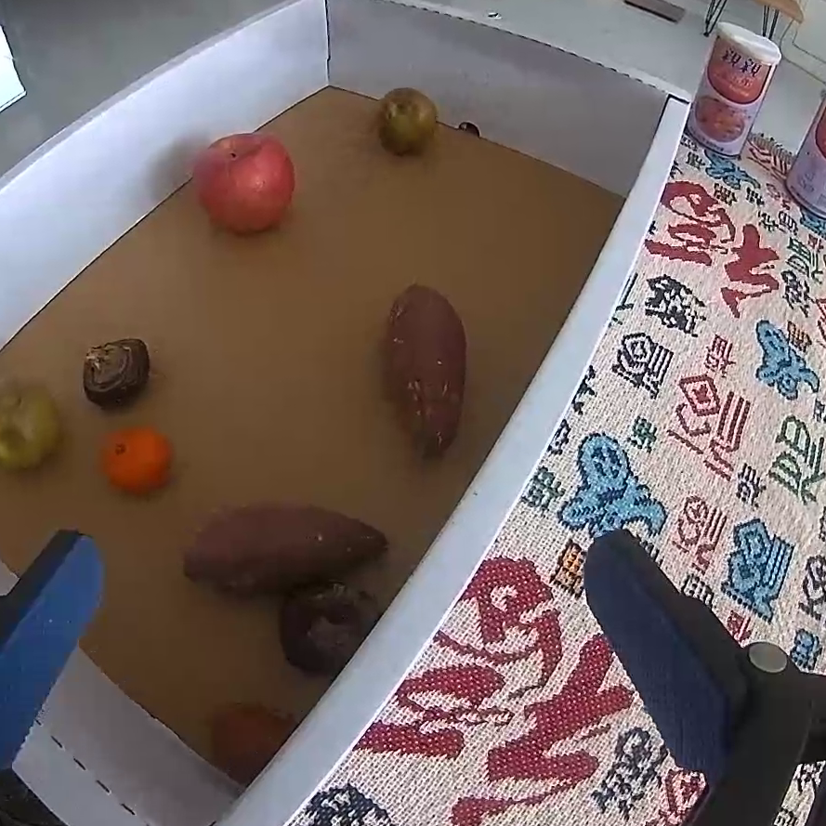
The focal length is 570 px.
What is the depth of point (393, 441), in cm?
28.6
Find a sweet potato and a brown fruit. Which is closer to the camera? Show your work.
Sweet potato: at (272, 545), depth ≈ 22.9 cm
Brown fruit: at (406, 114), depth ≈ 38.5 cm
Comparison: 22.9 < 38.5
Closer: sweet potato
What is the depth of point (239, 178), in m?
0.332
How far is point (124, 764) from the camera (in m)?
0.148
